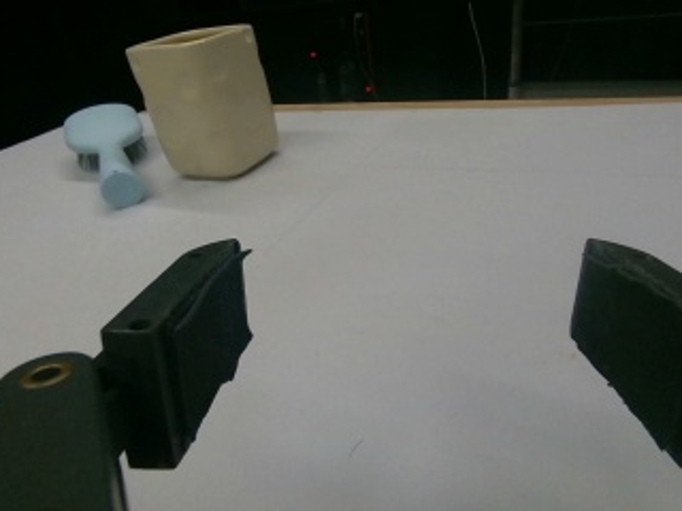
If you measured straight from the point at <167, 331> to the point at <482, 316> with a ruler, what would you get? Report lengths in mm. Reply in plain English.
Roughly 161 millimeters.
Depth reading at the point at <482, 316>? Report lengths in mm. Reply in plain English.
That's 204 millimeters.
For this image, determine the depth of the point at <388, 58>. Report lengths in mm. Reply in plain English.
Estimated at 1772 millimeters.
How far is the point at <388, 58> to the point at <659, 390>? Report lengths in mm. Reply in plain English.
Roughly 1877 millimeters in a straight line.
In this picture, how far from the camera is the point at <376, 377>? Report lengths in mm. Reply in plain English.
Estimated at 185 millimeters.
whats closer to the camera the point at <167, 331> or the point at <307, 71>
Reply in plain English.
That would be the point at <167, 331>.
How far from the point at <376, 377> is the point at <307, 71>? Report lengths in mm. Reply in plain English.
Close to 1821 millimeters.
